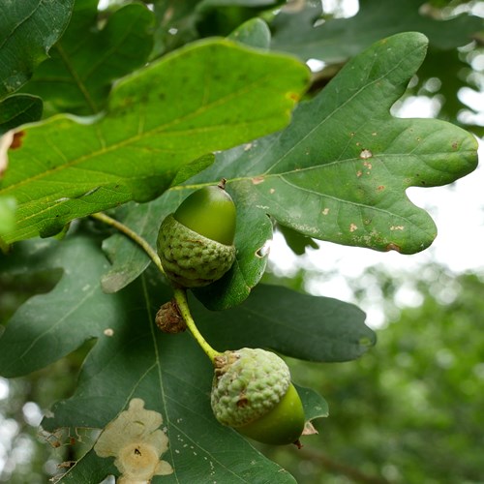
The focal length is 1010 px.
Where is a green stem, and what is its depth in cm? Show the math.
Pixel: (192, 324)
Endpoints: (174, 287), (213, 360)
Apparent span = sqrt((213 - 174)**2 + (360 - 287)**2) = 83 px
True span ~ 1.8 cm
Depth = focal length * true span / apparent span = 1010 * 1.8 / 83 = 21.9 cm
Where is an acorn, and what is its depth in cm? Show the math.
Pixel: (198, 238)
Endpoints: (181, 286), (223, 179)
Apparent span = sqrt((223 - 181)**2 + (286 - 179)**2) = 115 px
True span ~ 2.5 cm
Depth = focal length * true span / apparent span = 1010 * 2.5 / 115 = 22.0 cm
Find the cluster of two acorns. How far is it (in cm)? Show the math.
Pixel: (238, 370)
Endpoints: (186, 199), (275, 443)
Apparent span = sqrt((275 - 186)**2 + (443 - 199)**2) = 260 px
True span ~ 5.5 cm
Depth = focal length * true span / apparent span = 1010 * 5.5 / 260 = 21.4 cm
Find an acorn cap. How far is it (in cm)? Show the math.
Pixel: (248, 385)
Endpoints: (215, 415), (278, 356)
Apparent span = sqrt((278 - 215)**2 + (415 - 356)**2) = 86 px
True span ~ 1.8 cm
Depth = focal length * true span / apparent span = 1010 * 1.8 / 86 = 21.1 cm
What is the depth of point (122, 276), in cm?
23.7
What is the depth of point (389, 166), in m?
0.229
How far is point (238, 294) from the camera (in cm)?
21.5
